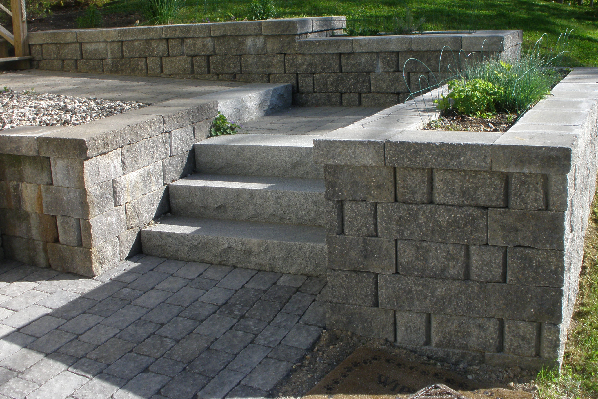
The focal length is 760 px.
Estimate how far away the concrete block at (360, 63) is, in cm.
583.0
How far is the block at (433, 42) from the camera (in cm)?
561.5
